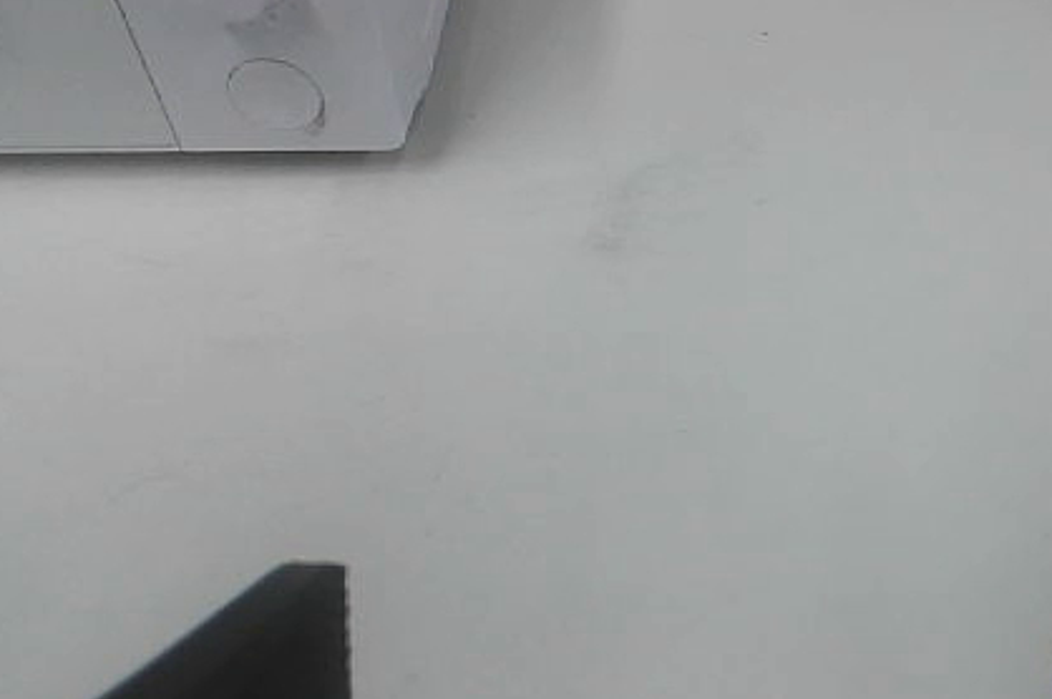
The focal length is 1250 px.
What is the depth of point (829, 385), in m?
0.456
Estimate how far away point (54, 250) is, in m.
0.509
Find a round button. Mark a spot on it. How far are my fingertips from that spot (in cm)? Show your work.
Where the fingertips would meet: at (708, 650), depth: about 12.0 cm
Round button: at (273, 94), depth: about 50.0 cm
Ahead = object depth - fingertip depth = 50.0 - 12.0 = 38.0 cm
Right of the fingertips: about -17.2 cm
Down from the fingertips: about -12.2 cm
Straight-line distance = sqrt(ahead^2 + right^2 + down^2) = sqrt(38.0^2 + (-17.2)^2 + (-12.2)^2) = 43.5 cm
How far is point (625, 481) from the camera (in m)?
0.429
